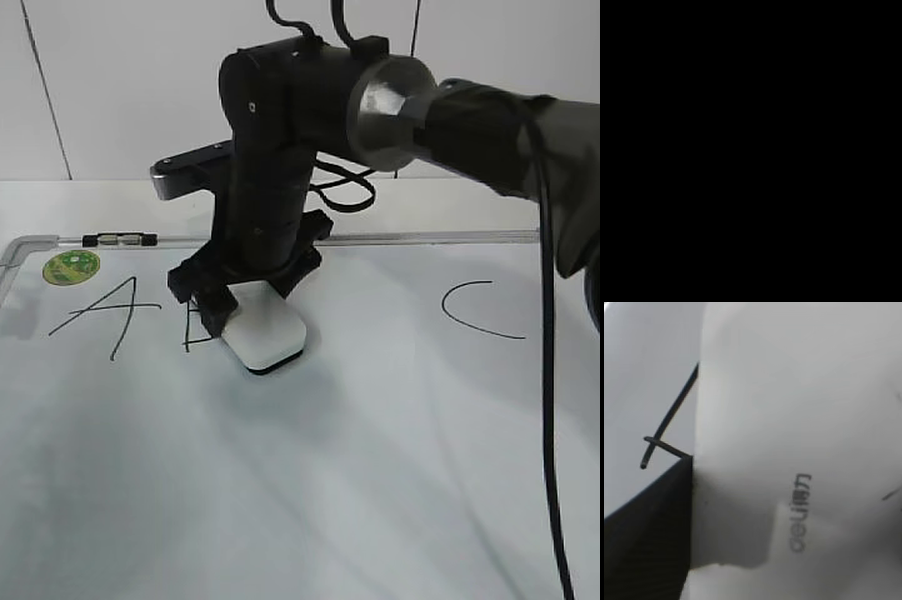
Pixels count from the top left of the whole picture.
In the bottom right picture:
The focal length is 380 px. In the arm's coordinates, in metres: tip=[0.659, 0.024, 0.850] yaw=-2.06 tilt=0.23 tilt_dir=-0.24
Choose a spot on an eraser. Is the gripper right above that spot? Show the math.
Eraser: pixel (809, 424)
Going straight down, the gripper lands at: (799, 480)
Offset right in the image ≈ 0.003 m
Offset up in the image ≈ 0.022 m
Image right, in the arm's axes = (cos(yaw), sin(yaw)) = (cos(-2.06), sin(-2.06)) = (-0.470, -0.883)
Image up, in the arm's axes = (-sin(yaw), cos(yaw)) = (0.883, -0.470)
Move = offset right · image right + offset up · image up = 0.003 · (-0.470, -0.883) + 0.022 · (0.883, -0.470) = (0.018, -0.013) m
Goal = tip + move = (0.659, 0.024) + (0.018, -0.013) = (0.677, 0.011) m
Distance to move = √(0.018² + (-0.013)²) = 0.022 m
Lined up (within 0.02 m)? 0.022 ≥ 0.02, so no
